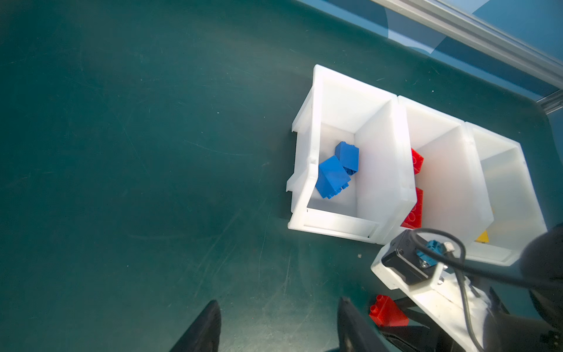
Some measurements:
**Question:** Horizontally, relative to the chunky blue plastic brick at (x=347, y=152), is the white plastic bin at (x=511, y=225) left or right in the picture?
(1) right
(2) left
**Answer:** 1

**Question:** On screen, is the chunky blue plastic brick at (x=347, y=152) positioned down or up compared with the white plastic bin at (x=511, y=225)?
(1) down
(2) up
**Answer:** 2

